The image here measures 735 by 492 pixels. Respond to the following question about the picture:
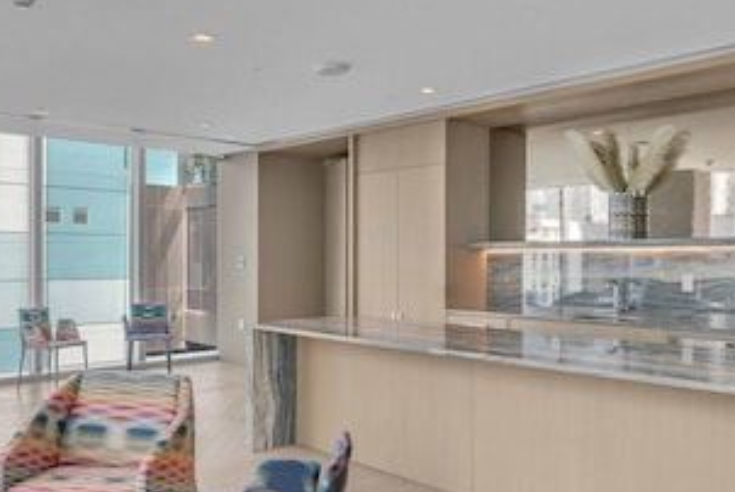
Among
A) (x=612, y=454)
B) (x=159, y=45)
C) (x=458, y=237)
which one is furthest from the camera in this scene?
(x=458, y=237)

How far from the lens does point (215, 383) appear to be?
7.56 metres

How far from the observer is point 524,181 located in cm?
695

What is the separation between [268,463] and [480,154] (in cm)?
476

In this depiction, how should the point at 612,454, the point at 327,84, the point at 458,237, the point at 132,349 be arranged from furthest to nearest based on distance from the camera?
the point at 132,349 > the point at 458,237 > the point at 327,84 > the point at 612,454

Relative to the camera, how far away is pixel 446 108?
6.17m

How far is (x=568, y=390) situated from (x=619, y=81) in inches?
101

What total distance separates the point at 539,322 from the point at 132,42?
387 cm

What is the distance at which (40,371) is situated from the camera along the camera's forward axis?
7624 millimetres

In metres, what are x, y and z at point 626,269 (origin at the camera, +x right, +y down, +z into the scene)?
(2.06, 0.19, 5.72)

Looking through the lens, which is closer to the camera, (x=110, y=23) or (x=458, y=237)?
(x=110, y=23)

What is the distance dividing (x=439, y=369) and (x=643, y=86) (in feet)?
8.89

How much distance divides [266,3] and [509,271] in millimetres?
3793

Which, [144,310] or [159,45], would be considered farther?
[144,310]

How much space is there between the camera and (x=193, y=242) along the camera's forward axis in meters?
9.34

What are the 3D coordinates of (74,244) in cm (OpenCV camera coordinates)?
(-352, -1, 811)

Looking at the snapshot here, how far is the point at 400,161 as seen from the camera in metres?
6.88

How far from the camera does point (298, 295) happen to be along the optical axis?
882 cm

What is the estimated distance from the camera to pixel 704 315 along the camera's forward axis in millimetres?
5262

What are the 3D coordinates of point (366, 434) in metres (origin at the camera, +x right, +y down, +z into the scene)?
(-0.02, 1.25, 4.59)

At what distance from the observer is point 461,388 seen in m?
4.09

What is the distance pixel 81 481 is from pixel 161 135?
17.0 feet

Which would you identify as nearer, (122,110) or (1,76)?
(1,76)
